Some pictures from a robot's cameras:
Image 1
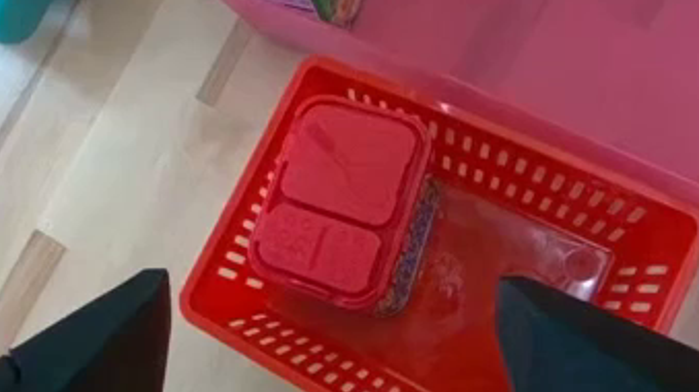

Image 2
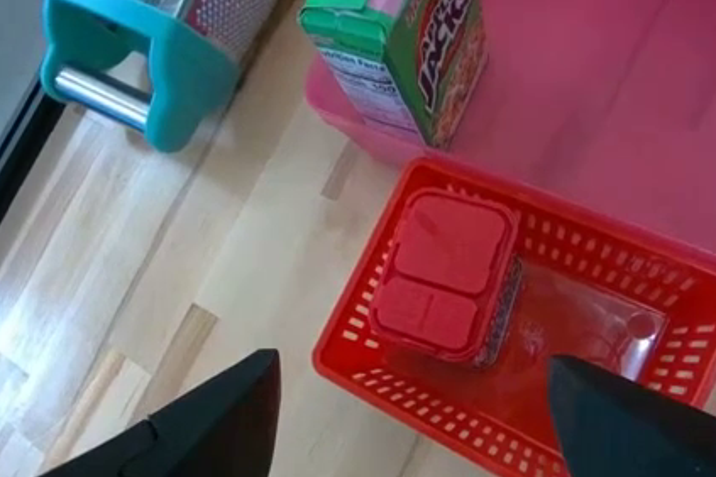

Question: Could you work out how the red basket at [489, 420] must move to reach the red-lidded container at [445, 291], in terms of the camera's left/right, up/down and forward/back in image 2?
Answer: left by 1.2 inches; up by 2.6 inches; back by 2.5 inches

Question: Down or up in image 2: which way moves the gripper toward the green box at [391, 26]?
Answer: up

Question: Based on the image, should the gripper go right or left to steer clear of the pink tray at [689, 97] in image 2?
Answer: left

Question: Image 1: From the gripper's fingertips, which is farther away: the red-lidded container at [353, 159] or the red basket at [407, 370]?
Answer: the red basket

